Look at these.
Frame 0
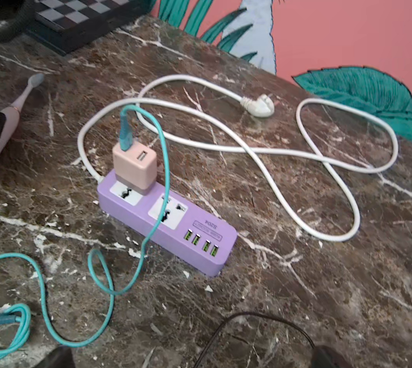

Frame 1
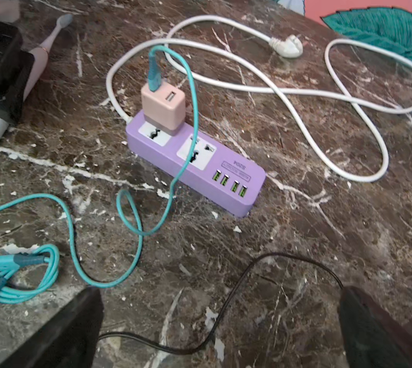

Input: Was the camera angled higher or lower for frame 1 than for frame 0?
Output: lower
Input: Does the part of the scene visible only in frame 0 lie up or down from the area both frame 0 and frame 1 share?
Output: up
